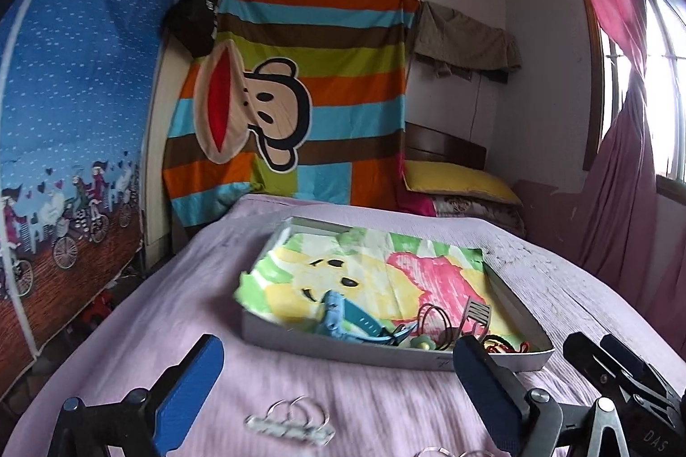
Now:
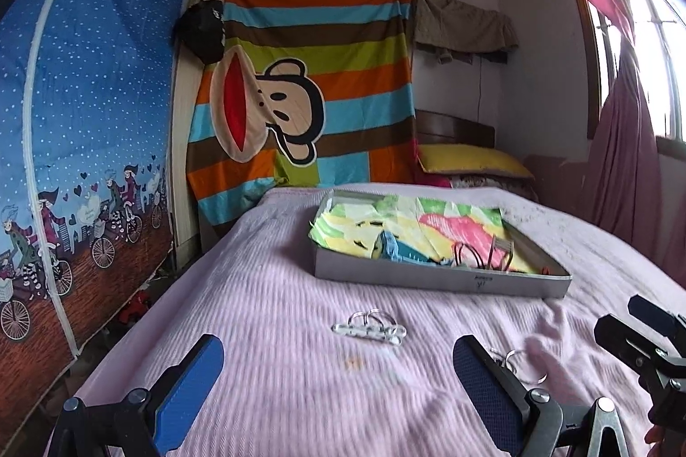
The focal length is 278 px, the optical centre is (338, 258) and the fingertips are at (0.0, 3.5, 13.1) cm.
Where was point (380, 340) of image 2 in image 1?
[301, 440]
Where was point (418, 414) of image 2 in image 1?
out of view
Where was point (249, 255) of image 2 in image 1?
[175, 305]
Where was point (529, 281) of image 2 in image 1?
[502, 358]
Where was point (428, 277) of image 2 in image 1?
[377, 357]
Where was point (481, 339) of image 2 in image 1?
[431, 437]
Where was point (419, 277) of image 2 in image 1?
[366, 355]
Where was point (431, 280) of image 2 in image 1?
[381, 359]
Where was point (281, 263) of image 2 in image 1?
[205, 322]
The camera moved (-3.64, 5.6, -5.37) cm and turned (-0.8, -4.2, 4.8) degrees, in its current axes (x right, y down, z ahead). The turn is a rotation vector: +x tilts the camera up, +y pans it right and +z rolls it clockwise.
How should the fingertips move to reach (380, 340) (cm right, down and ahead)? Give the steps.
In image 1: (301, 440)
Lens distortion: too large to triangulate
Estimated depth ≈ 21.2 cm
Right of the camera ≈ 3.3 cm
Down from the camera ≈ 6.5 cm
From the fingertips = (right, down, depth) − fingertips = (3.3, 6.5, 21.2) − (0.0, 3.5, 13.1) = (3.3, 3.0, 8.1) cm
Would closing now pinch that exact spot? no
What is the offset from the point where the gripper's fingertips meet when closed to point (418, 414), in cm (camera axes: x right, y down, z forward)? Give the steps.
In image 1: out of view, so can't triangulate
Estimated depth ≈ 14.3 cm
Right of the camera ≈ 4.8 cm
Down from the camera ≈ 9.4 cm
From the fingertips = (right, down, depth) − fingertips = (4.8, 9.4, 14.3) − (0.0, 3.5, 13.1) = (4.8, 5.9, 1.2) cm
Would closing now pinch that exact spot? no
